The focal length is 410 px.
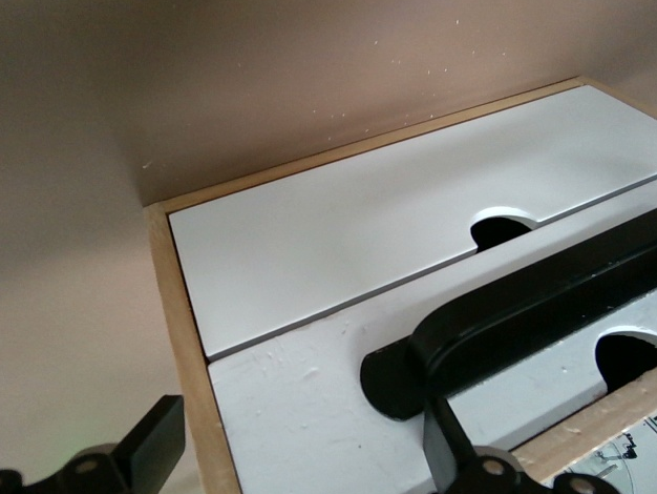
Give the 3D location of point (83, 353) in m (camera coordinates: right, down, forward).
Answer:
(-0.178, 0.078, 0.294)

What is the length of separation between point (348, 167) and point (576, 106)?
0.186m

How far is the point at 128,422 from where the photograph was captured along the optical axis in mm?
378

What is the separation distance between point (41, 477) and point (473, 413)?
1.323 ft

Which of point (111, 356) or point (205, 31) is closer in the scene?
point (205, 31)

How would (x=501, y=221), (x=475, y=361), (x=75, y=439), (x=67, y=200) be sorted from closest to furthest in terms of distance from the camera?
(x=475, y=361)
(x=67, y=200)
(x=501, y=221)
(x=75, y=439)

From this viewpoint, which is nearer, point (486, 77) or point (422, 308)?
point (422, 308)

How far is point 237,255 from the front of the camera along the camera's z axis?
0.733 feet

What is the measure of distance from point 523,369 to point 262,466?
11.4cm

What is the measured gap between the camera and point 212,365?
18.1 centimetres

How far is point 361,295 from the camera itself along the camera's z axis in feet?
0.663

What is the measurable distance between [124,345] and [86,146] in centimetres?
16.7

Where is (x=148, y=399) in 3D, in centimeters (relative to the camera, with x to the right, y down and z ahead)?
(-16.4, 13.9, 36.8)

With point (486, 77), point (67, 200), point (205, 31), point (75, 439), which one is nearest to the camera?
point (205, 31)

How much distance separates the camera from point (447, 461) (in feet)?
0.382

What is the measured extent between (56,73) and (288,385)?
0.168 m

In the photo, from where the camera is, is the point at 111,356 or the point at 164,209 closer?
the point at 164,209

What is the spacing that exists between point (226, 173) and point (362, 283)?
11.2 cm

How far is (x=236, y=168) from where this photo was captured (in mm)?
253

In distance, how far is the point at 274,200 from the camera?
249 mm

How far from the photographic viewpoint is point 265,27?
0.201m

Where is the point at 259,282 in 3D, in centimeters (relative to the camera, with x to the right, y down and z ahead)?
(-3.5, 1.8, 21.0)

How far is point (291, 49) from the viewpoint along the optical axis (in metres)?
0.215
